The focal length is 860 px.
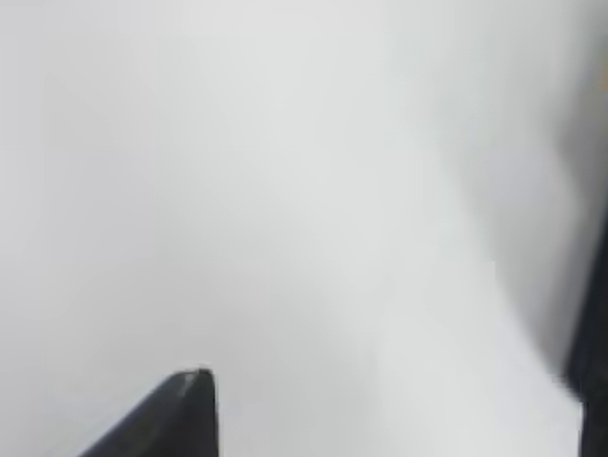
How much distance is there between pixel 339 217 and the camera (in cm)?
34.4

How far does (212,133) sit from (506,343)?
145 mm

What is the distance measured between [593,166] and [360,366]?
0.124 m

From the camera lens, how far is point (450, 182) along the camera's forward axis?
0.344 metres

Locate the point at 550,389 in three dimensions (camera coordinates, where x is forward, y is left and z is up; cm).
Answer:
(32.3, -9.3, -6.1)

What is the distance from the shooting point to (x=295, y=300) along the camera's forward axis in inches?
13.32

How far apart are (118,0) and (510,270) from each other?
19.8cm

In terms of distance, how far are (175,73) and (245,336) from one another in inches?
4.46

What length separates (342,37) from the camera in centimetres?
36.1

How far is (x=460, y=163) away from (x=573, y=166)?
0.046 metres

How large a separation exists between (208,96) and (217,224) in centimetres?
5.5

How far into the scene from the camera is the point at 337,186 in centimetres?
34.7

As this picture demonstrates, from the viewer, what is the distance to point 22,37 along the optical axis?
14.70 inches

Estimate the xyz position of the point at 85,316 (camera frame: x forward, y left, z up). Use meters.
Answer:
(0.345, 0.083, -0.034)

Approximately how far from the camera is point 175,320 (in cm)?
34.1

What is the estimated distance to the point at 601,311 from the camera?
32.5 cm

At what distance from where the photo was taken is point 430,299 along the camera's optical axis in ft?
1.094

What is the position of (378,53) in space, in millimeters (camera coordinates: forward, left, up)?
(359, -31, 73)
